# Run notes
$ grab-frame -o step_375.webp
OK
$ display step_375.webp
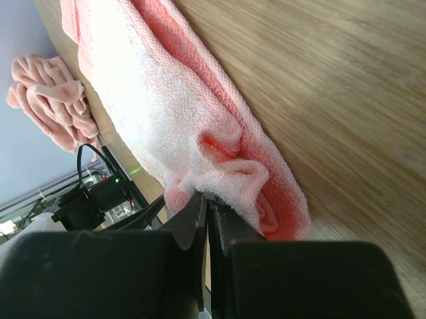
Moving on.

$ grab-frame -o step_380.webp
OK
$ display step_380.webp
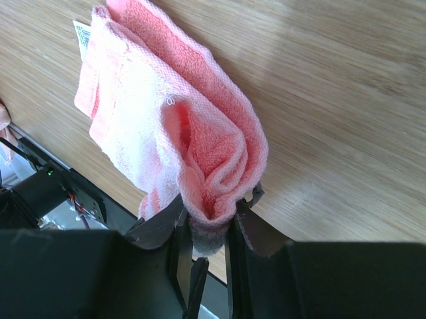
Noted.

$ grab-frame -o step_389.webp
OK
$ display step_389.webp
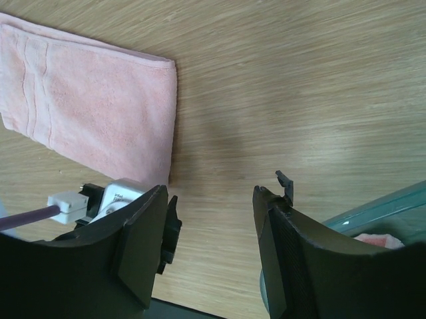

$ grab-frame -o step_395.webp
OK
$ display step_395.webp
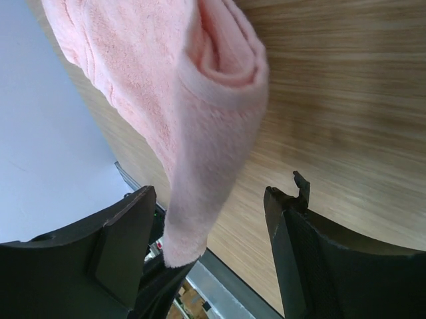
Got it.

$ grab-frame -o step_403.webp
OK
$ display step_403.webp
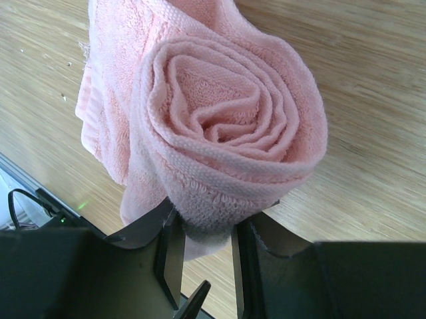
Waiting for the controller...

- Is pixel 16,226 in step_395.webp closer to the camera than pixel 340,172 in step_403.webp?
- nope
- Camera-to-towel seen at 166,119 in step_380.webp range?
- 12.9 centimetres
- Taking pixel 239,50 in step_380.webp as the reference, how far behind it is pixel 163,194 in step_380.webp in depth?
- 2.9 centimetres
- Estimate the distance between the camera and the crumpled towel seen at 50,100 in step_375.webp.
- 44.6 centimetres
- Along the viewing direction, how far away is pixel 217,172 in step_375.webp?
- 11.6 centimetres
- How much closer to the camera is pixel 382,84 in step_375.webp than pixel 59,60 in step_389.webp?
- 30.8 centimetres
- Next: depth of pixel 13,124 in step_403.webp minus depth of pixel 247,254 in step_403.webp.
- 32.9 centimetres
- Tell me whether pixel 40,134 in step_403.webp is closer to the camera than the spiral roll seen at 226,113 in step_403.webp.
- nope
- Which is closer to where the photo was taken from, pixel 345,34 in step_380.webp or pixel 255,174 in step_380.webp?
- pixel 345,34 in step_380.webp
